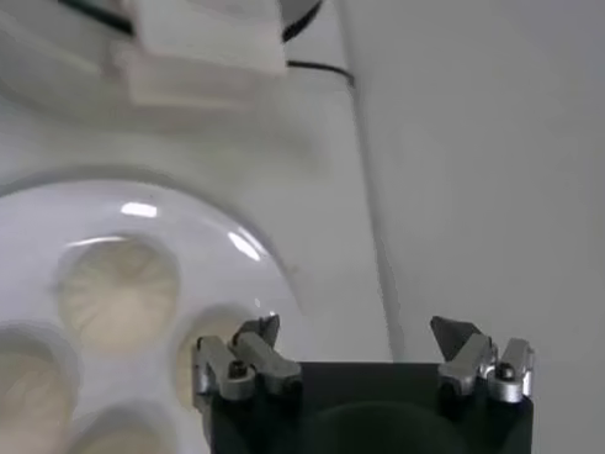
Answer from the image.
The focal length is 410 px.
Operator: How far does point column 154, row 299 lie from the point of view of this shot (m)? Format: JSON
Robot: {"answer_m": 0.326}
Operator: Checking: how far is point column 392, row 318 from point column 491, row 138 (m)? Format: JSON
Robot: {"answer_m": 0.234}
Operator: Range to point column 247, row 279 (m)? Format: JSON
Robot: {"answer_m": 0.388}
